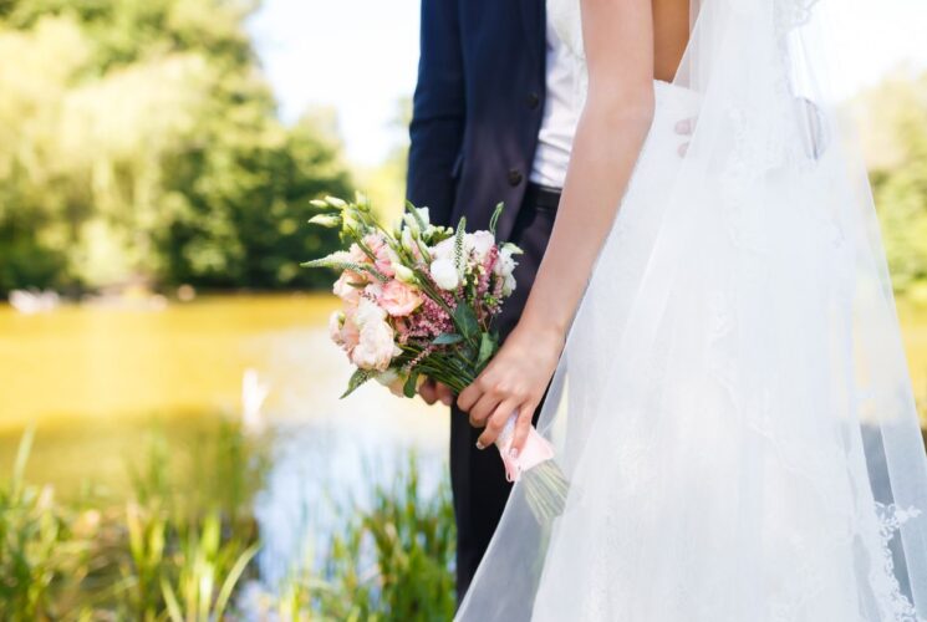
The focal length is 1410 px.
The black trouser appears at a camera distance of 6 feet.
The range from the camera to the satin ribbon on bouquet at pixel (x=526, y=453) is 5 feet.
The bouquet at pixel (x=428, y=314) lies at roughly 5 feet from the camera.
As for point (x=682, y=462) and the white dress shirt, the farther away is the white dress shirt.
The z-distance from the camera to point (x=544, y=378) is 5 feet.
